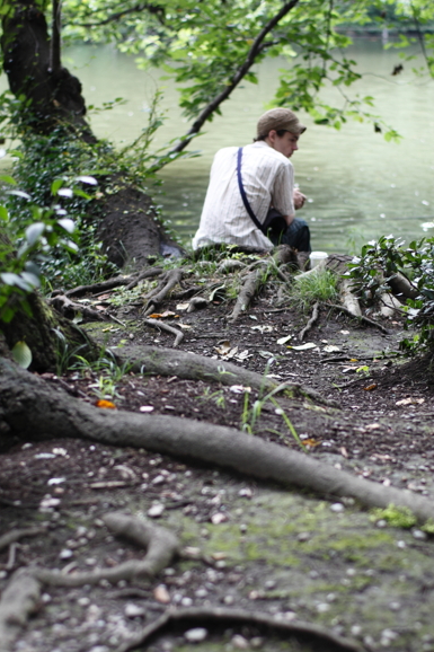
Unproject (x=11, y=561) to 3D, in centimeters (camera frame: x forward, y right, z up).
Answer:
(289, -65, -74)

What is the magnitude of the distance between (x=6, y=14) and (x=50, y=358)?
6.25 m

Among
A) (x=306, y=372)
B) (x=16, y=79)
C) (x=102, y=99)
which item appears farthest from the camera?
(x=102, y=99)

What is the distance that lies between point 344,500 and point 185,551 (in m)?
0.66

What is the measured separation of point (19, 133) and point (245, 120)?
11633mm

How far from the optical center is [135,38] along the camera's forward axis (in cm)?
1493

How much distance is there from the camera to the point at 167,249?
894 centimetres

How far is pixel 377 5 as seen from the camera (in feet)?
37.1

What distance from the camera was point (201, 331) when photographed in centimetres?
595

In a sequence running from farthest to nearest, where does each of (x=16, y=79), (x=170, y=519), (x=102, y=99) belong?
(x=102, y=99)
(x=16, y=79)
(x=170, y=519)

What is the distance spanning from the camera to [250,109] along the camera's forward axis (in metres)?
22.9

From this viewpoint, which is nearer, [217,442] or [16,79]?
[217,442]

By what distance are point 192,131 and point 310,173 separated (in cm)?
667

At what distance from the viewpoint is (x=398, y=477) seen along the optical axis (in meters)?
3.60

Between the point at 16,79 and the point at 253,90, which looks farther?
the point at 253,90

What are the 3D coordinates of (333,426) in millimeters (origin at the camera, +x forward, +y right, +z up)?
(4153, 529, -460)

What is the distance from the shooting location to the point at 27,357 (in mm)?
3994

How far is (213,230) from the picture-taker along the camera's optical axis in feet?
24.3

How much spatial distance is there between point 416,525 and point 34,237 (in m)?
1.58

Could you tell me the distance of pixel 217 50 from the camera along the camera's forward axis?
10.3 meters

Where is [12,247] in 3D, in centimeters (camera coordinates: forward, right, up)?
(317, -69, 26)

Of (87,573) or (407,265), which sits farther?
(407,265)

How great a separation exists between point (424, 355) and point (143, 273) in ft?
8.49
